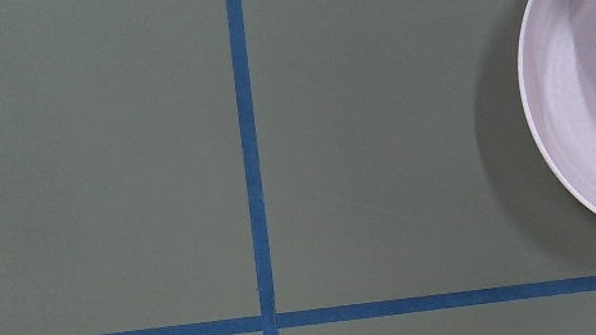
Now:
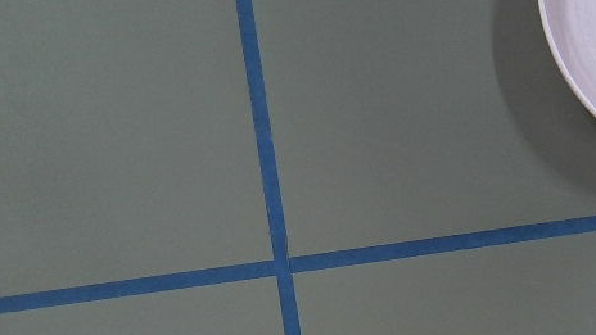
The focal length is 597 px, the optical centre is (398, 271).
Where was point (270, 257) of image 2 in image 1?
[257, 313]
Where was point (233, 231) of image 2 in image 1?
[222, 287]
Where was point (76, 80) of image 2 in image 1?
[73, 137]
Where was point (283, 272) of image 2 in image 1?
[269, 327]
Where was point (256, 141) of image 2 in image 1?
[247, 202]
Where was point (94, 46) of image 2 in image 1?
[92, 106]
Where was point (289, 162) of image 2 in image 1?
[279, 222]
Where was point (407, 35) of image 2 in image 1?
[395, 105]
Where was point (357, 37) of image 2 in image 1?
[347, 106]
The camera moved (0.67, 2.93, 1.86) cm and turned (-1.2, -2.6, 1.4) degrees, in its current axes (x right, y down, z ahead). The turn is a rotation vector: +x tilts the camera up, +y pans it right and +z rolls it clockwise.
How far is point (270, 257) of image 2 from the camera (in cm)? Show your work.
In image 1: (257, 313)
Lens distortion: small
Without the rotation = (257, 313) rotated by (1.2, 2.6, -1.4) degrees = (286, 303)
Disparity in y = 303 - 257 = 46 px
Pixels from centre = 303 - 271 = 32 px
Depth = (focal length * move down - pixels from centre * move ahead) / disparity = (597 * 2.93 - 32 * 1.86) / 46 = (1749.21 - 59.52) / 46 = 1689.69 / 46 = 36.7 cm
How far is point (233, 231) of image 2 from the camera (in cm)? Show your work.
In image 1: (222, 287)
Lens distortion: small
Without the rotation = (222, 287) rotated by (1.2, 2.6, -1.4) degrees = (251, 278)
Disparity in y = 278 - 231 = 47 px
Pixels from centre = 278 - 271 = 7 px
Depth = (focal length * move down - pixels from centre * move ahead) / disparity = (597 * 2.93 - 7 * 1.86) / 47 = (1749.21 - 13.02) / 47 = 1736.19 / 47 = 36.9 cm
